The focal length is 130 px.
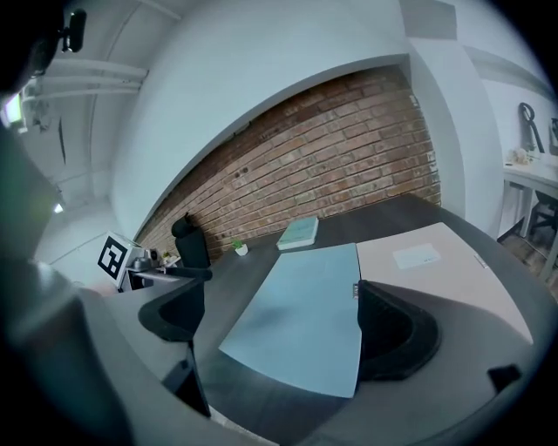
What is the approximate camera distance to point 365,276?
8.37 inches

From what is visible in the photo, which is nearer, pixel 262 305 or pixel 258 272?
pixel 262 305

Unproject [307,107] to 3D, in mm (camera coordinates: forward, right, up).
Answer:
(546, 141, 569)

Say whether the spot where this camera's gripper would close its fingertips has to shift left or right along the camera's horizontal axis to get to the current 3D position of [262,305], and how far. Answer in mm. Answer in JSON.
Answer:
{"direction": "left", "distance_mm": 30}

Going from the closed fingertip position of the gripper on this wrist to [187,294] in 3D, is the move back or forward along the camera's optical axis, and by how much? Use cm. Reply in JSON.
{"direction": "back", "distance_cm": 3.6}

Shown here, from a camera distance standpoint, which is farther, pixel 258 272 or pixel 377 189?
pixel 377 189

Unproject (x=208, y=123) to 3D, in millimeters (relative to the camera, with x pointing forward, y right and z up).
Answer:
(588, -396, 537)

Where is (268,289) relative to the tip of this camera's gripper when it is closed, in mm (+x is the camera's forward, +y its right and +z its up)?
(195, -19, -121)

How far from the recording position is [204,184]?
916 mm

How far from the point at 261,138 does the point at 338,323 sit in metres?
0.83

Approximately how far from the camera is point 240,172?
0.79 m

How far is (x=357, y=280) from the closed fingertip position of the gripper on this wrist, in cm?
19.9

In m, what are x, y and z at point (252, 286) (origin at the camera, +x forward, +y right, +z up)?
(0.429, -0.096, -0.236)

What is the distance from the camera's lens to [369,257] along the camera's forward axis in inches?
9.87

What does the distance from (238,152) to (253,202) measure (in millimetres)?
333

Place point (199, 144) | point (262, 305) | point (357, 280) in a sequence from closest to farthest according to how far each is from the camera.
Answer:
point (357, 280) < point (262, 305) < point (199, 144)

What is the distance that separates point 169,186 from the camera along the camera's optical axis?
2.972ft

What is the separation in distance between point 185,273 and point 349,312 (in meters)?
0.31

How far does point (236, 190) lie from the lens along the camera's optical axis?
0.85 metres

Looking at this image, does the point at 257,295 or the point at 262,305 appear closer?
the point at 262,305

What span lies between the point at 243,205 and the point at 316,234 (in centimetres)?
52.8

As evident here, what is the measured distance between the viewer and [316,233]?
0.59 meters

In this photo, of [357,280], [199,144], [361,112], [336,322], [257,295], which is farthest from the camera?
[199,144]

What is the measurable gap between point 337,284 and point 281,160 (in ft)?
2.15

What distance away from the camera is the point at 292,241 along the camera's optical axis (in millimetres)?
563

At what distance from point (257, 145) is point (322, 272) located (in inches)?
28.49

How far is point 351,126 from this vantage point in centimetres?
52.0
